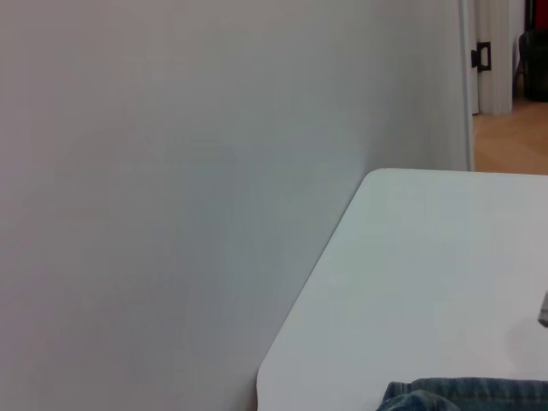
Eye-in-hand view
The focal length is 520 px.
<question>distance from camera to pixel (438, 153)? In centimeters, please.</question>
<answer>It's about 126.9 centimeters away.</answer>
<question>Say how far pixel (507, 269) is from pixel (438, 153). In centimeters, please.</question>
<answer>The distance is about 72.4 centimeters.</answer>
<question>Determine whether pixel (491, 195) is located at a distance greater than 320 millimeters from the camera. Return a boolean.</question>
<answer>True</answer>
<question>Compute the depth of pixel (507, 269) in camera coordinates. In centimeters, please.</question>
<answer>The camera is 58.9 centimeters from pixel (507, 269).</answer>
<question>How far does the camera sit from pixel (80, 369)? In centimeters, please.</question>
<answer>Estimated at 36.5 centimeters.</answer>
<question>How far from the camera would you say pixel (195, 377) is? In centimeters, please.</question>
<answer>Approximately 48.2 centimeters.</answer>
